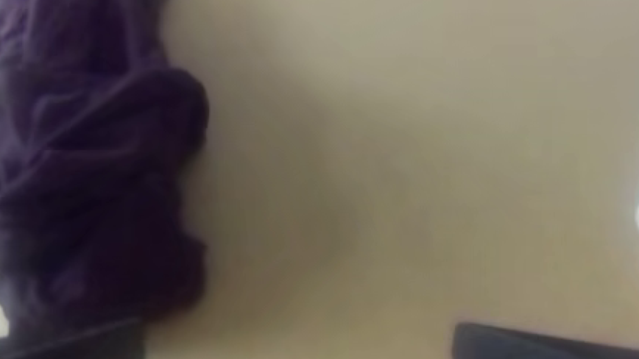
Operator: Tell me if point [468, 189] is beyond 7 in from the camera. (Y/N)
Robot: Y.
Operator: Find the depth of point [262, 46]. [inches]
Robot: 15.7
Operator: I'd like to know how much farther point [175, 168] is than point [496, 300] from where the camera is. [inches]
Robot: 2.1
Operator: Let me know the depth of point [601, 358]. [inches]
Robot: 2.4
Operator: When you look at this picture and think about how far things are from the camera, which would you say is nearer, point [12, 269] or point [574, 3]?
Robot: point [12, 269]
